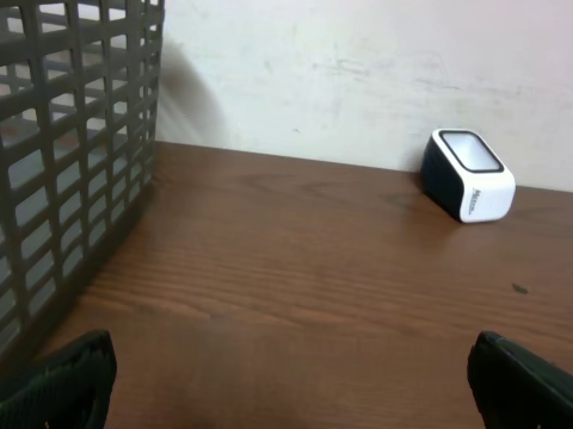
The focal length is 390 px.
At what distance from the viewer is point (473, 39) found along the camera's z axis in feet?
1.73

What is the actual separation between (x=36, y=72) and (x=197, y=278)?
8.46 inches

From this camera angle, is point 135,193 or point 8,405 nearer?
point 8,405

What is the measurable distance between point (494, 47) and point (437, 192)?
0.22m

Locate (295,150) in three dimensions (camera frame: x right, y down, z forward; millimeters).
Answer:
(14, -101, 617)

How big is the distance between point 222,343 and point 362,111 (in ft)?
1.36

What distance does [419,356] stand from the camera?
0.31 m

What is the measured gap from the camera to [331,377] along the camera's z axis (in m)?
0.29

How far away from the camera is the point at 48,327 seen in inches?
11.07

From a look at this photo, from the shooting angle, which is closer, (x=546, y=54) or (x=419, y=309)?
(x=419, y=309)

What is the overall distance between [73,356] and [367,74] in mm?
551

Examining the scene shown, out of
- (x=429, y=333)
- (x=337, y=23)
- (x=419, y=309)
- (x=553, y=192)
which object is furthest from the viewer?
(x=553, y=192)

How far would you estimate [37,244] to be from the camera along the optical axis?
10.13 inches

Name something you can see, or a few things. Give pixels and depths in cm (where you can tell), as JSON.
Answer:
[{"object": "white barcode scanner", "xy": [468, 174], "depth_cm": 48.2}, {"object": "grey mesh basket", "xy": [13, 203]}]

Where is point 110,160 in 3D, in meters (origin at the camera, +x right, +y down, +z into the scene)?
(-0.138, -0.042, 0.303)

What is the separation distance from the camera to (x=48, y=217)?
0.765 feet

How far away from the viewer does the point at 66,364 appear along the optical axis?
7.7cm

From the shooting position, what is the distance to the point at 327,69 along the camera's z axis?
0.55 metres
